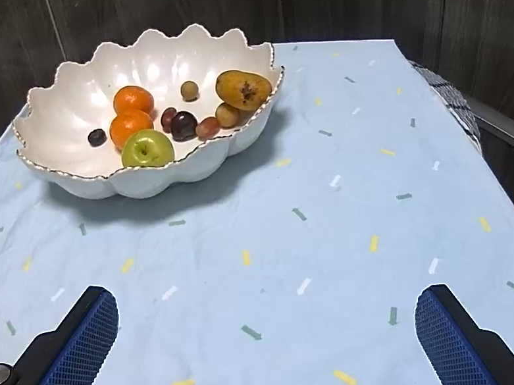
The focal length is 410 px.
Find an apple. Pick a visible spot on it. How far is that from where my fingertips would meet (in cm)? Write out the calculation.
Where the fingertips would meet: at (268, 287), depth: about 12.9 cm
Apple: at (147, 149), depth: about 33.9 cm
Ahead = object depth - fingertip depth = 33.9 - 12.9 = 21.0 cm
Right of the fingertips: about -10.2 cm
Down from the fingertips: about -5.9 cm
Total distance = sqrt(ahead^2 + right^2 + down^2) = sqrt(21.0^2 + (-10.2)^2 + (-5.9)^2) = 24.1 cm
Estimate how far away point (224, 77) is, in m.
0.39
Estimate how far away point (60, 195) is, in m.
0.37
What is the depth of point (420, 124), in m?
0.40
